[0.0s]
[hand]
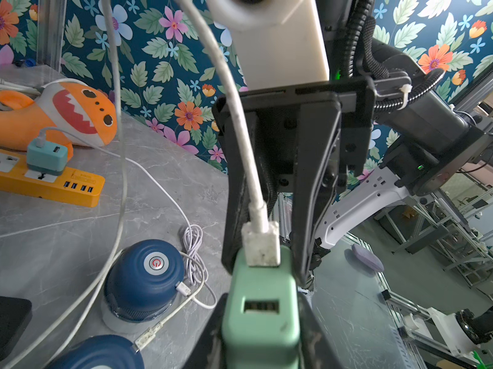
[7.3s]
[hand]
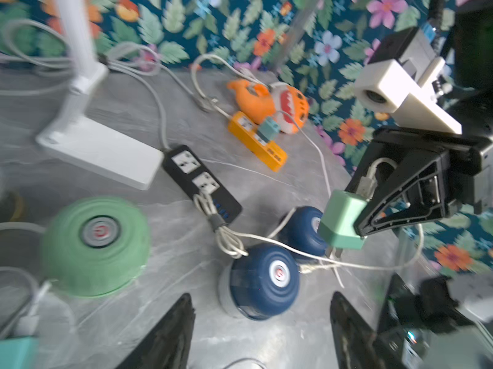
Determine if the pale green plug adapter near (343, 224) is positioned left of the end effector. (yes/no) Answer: no
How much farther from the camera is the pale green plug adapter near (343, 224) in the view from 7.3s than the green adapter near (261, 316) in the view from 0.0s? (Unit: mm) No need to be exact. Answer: 105
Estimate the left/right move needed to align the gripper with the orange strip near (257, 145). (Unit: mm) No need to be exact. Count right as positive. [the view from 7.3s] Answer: -22
